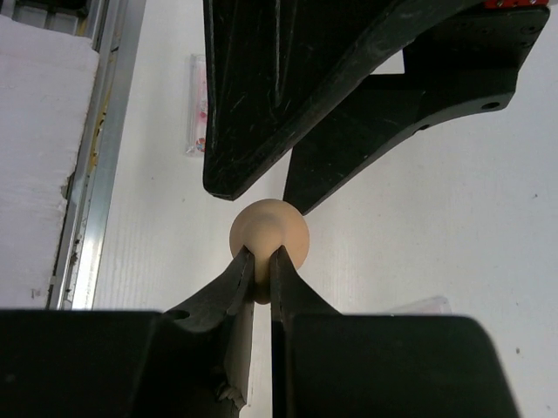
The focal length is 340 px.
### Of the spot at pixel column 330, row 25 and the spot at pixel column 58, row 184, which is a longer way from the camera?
The spot at pixel column 58, row 184.

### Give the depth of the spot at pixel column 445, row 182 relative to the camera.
0.433 meters.

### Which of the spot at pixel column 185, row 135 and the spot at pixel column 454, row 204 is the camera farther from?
The spot at pixel column 454, row 204.

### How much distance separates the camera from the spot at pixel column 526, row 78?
0.501 meters.

